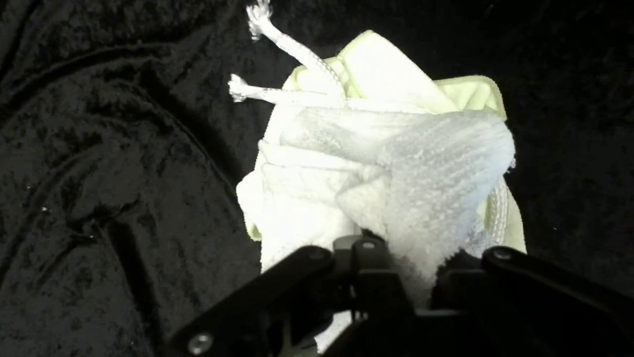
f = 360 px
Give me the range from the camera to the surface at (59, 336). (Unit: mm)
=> 399
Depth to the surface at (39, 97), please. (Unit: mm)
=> 400
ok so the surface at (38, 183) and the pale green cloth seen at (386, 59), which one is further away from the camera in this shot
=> surface at (38, 183)
